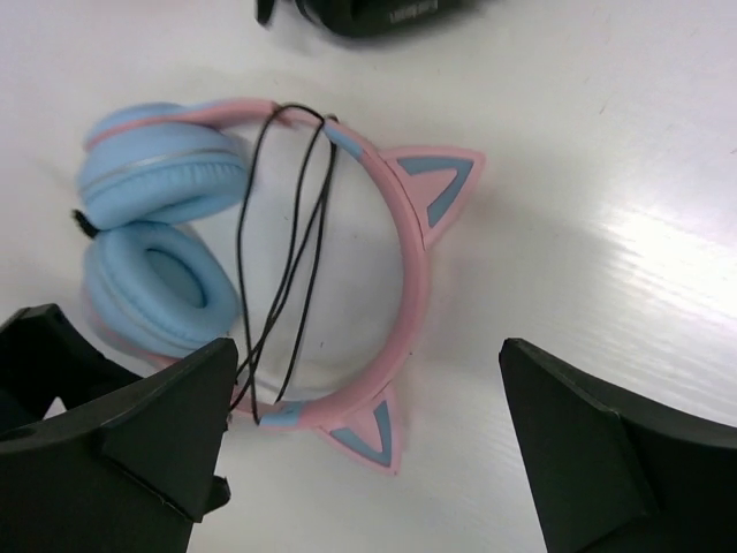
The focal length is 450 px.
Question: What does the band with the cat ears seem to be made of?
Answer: It seems to be made of plastic.

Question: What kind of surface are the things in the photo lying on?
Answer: They are lying on a smooth, slightly shiny white surface.

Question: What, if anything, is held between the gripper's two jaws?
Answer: Nothing

Question: Is the gap between the camera and the surface at <375, 394> smaller than 180 millimetres?
Answer: No

Question: which is nearer, the surface at <127, 232> or the surface at <317, 395>
Answer: The surface at <127, 232>

Question: Need depth of the headphones at <161, 230> from the camera.
Answer: 264 millimetres

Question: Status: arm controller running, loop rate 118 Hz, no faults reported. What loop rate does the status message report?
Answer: The reported loop rate is 118 Hz.

Question: How far from the camera would you say the pink headband at <409, 265> is?
Answer: 231 millimetres

